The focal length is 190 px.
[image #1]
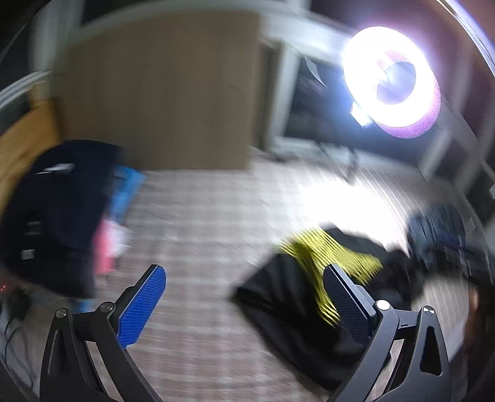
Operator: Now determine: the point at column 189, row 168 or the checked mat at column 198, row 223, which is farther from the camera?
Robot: The point at column 189, row 168.
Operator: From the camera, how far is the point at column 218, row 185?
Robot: 0.421 m.
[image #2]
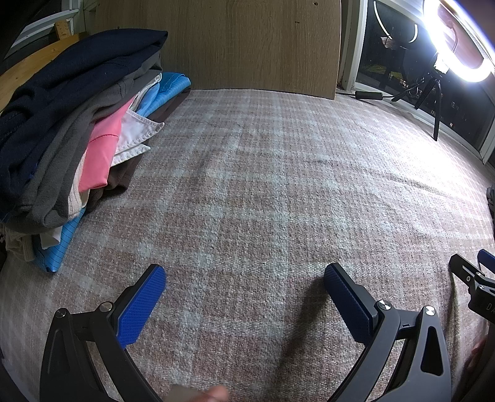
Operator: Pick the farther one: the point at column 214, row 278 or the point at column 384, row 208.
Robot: The point at column 384, row 208.
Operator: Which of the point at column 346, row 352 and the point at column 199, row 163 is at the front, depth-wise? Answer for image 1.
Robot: The point at column 346, row 352.
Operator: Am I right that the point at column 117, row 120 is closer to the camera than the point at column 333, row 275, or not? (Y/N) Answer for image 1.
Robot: N.
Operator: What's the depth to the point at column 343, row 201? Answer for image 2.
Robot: 0.160 m.
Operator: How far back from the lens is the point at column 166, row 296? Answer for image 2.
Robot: 0.108 m.
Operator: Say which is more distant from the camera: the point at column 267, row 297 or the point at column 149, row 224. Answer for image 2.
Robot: The point at column 149, row 224.
